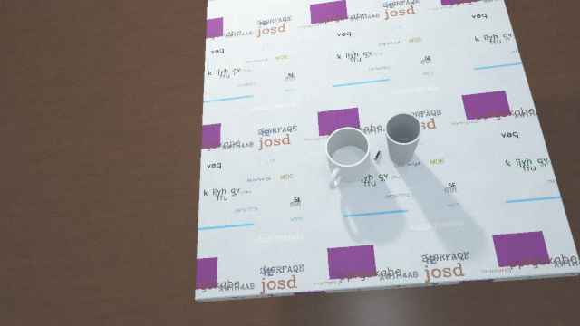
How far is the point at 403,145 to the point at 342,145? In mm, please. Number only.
160
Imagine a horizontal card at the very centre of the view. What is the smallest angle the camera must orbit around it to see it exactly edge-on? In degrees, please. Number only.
63
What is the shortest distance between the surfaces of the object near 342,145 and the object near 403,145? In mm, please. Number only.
33
